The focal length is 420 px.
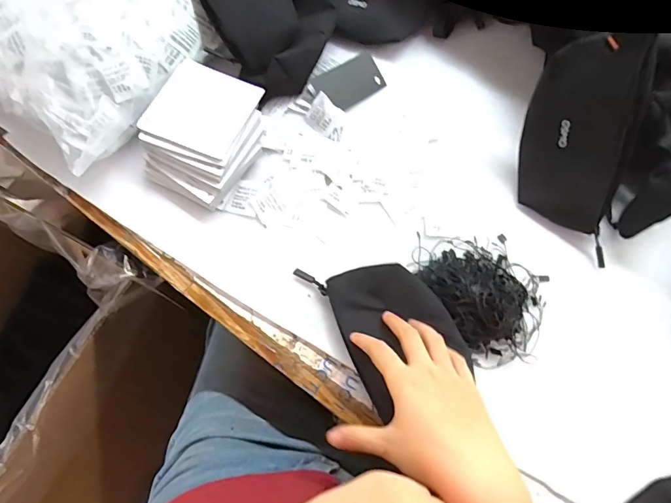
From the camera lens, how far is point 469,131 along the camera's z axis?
0.513 meters

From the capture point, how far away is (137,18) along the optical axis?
0.484 m

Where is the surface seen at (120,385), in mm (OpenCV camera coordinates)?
(-338, 210, 662)

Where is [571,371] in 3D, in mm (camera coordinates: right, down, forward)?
(231, 118, 412)

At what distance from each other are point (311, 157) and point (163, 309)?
1.200 ft

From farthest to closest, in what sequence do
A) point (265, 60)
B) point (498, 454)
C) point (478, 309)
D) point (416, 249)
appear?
point (265, 60) → point (416, 249) → point (478, 309) → point (498, 454)

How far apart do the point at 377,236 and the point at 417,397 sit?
0.671ft

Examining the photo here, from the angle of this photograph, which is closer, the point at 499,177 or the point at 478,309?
the point at 478,309

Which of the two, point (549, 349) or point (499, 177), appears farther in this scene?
point (499, 177)

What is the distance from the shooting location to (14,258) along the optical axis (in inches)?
34.64

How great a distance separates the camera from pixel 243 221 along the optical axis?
47.7cm

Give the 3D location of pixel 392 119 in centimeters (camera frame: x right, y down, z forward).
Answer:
(7.0, -16.1, 51.5)

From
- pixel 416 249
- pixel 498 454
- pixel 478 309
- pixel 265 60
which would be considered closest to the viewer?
pixel 498 454

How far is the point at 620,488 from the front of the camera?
1.230 ft

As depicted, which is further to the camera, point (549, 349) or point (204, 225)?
point (204, 225)

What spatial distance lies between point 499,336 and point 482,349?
24 millimetres

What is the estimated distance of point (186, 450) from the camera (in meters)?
0.448

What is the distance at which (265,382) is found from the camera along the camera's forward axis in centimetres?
48.8

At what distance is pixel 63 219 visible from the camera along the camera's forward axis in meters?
1.065

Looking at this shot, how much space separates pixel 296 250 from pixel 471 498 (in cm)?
28.6

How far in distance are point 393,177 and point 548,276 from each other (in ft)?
0.645

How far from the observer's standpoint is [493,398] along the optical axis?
1.322ft

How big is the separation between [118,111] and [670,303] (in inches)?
24.45
